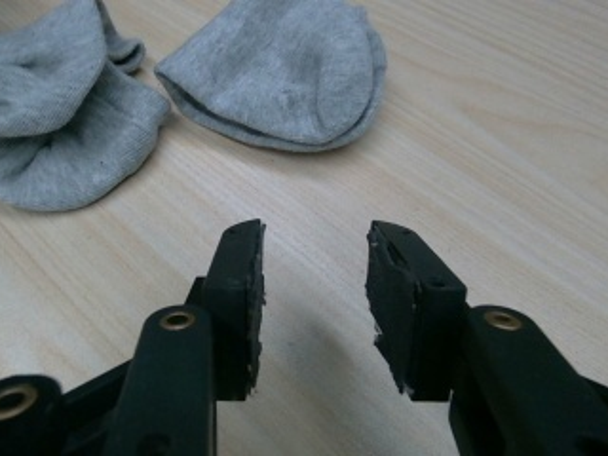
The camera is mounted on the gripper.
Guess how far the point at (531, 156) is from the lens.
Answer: 172 millimeters
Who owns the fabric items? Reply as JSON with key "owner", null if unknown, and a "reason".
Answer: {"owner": null, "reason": "The photo can't show who owns them."}
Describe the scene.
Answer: Grey fabric items that look like socks lie on a pale wood-grain surface near the top of the view. Two black gripper jaws reach in from the bottom, with bare surface visible between them.
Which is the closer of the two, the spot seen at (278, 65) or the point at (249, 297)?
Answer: the point at (249, 297)
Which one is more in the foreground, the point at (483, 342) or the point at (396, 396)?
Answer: the point at (483, 342)
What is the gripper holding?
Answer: Nothing, it's empty
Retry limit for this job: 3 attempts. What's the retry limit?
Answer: 3 attempts
